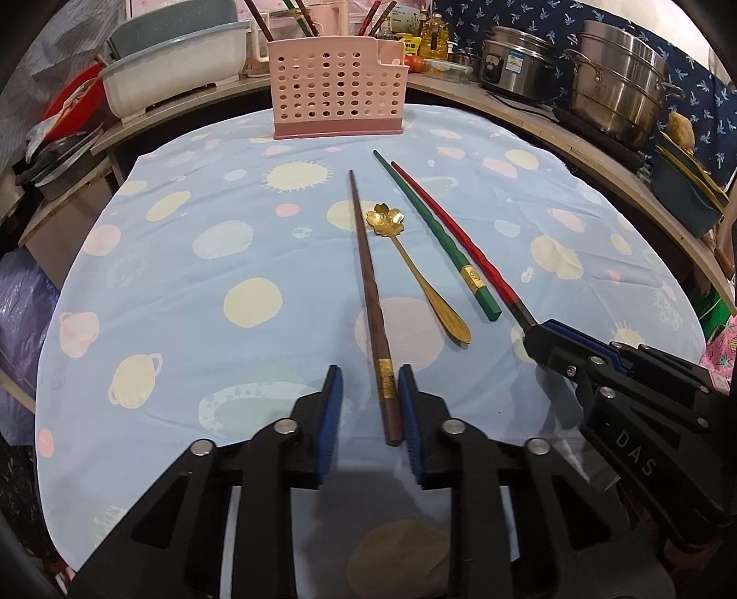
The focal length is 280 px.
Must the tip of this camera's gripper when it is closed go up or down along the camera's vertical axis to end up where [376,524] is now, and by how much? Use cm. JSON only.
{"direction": "down", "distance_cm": 5.4}

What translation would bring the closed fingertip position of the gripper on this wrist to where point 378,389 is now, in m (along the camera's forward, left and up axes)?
(-0.006, -0.005, -0.006)

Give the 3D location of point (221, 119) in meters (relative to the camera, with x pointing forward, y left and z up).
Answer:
(0.514, 0.355, 0.434)

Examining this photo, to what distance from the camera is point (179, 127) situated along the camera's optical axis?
0.458 m

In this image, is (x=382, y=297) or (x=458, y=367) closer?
(x=458, y=367)

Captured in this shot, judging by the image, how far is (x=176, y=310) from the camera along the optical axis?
0.146 meters

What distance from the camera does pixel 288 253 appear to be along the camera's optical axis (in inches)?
7.11

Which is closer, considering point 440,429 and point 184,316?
point 440,429

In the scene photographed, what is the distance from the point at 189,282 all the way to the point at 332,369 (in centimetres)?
12.1

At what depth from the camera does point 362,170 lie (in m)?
0.263

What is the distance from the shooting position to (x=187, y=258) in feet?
0.573

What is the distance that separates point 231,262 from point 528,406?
196mm

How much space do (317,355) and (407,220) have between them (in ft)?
0.420

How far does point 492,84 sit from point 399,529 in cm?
103.9

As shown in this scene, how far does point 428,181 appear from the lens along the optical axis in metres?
0.255

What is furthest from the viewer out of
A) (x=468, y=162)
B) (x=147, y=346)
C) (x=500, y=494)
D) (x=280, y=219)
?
(x=468, y=162)

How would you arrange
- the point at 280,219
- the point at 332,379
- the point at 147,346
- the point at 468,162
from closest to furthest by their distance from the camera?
the point at 332,379, the point at 147,346, the point at 280,219, the point at 468,162

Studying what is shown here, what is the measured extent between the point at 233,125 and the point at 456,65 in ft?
2.341

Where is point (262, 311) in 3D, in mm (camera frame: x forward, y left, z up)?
(150, 59, -7)

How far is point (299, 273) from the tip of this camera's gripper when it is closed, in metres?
0.076

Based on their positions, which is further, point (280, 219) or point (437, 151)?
point (437, 151)

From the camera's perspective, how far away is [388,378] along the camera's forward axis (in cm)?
12.5

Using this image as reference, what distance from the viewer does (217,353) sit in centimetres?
13.1

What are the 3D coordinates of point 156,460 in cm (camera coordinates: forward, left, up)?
(9.0, 10.1, -7.7)

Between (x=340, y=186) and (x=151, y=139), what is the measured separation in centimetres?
58.0

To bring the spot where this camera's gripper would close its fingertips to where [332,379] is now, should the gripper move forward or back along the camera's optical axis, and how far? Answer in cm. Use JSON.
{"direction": "back", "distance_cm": 2.4}

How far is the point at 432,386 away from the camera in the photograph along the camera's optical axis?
12.7cm
